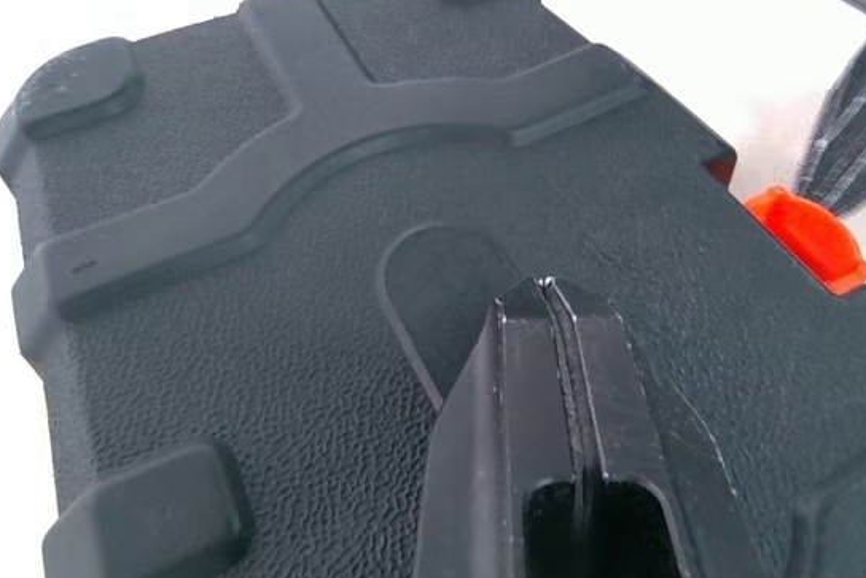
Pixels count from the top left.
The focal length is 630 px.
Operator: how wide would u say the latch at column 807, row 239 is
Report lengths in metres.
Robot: I'd estimate 0.012 metres.
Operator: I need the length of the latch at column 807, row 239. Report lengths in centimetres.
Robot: Roughly 2.7 centimetres.
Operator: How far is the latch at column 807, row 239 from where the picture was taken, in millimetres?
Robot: That's 130 millimetres.
